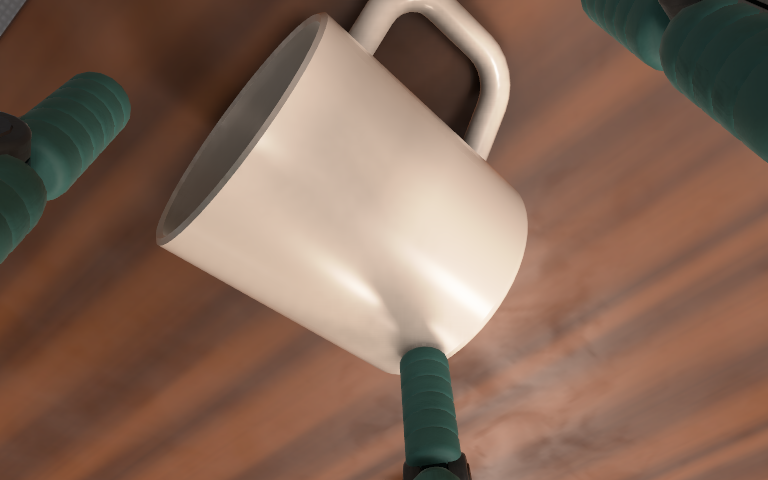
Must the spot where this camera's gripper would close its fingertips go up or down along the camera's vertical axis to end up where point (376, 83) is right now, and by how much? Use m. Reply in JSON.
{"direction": "up", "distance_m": 0.029}

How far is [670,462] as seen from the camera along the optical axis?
37.4 cm

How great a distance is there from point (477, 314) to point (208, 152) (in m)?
0.118

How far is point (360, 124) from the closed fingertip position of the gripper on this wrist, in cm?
1.6

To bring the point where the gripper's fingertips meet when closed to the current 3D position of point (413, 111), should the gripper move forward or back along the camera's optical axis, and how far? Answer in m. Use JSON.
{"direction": "forward", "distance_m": 0.022}

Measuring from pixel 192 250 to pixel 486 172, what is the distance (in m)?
0.097

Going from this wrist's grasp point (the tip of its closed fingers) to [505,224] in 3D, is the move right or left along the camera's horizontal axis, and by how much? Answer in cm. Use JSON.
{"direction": "right", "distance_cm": 4.1}

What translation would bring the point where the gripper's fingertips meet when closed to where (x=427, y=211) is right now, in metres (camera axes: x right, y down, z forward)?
(0.014, 0.009, 0.015)

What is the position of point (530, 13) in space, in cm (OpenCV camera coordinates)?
(5.3, -8.1, 22.2)

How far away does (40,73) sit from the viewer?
23.3cm

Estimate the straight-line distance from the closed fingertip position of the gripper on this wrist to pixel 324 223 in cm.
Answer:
2.0

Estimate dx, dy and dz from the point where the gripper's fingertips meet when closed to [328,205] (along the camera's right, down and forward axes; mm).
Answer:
(-13, 8, 2)

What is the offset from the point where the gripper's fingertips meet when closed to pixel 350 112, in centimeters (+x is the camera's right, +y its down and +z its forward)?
(-0.8, -1.8, 0.3)

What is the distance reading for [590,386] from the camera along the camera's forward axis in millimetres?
335

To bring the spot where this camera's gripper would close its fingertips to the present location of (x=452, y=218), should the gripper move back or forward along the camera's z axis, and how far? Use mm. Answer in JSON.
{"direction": "forward", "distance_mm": 20}

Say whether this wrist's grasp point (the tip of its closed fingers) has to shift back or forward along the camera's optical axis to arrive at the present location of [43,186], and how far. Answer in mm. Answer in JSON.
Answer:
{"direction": "back", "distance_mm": 51}

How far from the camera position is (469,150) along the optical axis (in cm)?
20.6

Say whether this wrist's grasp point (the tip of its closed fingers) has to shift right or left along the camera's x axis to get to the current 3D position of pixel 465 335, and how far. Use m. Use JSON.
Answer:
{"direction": "right", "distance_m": 0.028}

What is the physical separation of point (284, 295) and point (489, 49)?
0.113 metres

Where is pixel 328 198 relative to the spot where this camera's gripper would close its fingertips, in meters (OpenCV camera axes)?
(-0.013, 0.006, 0.001)
